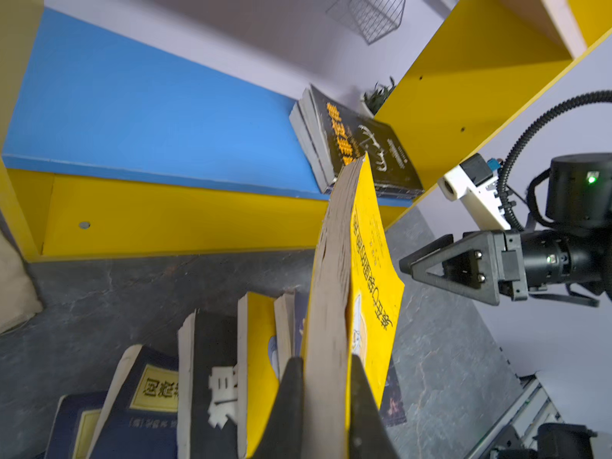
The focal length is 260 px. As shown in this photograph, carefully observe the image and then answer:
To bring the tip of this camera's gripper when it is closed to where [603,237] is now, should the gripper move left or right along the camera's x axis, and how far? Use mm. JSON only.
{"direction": "right", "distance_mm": 290}

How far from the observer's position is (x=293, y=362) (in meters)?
0.088

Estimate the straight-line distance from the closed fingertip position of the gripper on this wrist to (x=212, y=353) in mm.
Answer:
202

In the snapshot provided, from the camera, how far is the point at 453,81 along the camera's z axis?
40.2cm

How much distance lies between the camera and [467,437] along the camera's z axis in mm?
424

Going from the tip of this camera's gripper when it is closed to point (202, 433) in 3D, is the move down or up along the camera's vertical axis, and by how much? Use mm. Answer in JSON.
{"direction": "down", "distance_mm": 109}

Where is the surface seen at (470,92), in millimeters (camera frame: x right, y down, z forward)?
(253, -196, 381)

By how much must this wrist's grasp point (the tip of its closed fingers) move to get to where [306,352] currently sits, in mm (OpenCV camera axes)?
(-3, -14, -13)

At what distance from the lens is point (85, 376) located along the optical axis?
254 mm

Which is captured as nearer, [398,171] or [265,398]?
[265,398]

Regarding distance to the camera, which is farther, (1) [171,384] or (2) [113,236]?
(2) [113,236]

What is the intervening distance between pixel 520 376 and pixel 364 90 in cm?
81.8

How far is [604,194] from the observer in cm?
21.8

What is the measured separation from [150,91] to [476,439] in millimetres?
676

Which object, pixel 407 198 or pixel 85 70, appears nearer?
pixel 85 70

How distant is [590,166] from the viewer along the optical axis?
0.719 feet

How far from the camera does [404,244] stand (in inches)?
25.14

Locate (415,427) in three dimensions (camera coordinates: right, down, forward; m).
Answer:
(0.167, 0.281, 0.388)

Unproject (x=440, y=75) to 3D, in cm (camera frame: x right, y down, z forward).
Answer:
(22.7, -24.1, 41.8)

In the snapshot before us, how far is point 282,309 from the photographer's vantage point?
31.4cm

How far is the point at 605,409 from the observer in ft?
1.724

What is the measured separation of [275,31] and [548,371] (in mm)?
959

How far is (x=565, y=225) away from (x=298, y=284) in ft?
1.104

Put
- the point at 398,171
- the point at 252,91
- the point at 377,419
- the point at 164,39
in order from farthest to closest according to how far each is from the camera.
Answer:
the point at 164,39, the point at 398,171, the point at 252,91, the point at 377,419

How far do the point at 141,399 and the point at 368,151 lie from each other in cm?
38.0

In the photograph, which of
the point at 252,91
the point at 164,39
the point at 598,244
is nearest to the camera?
the point at 598,244

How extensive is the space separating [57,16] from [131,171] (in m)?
0.198
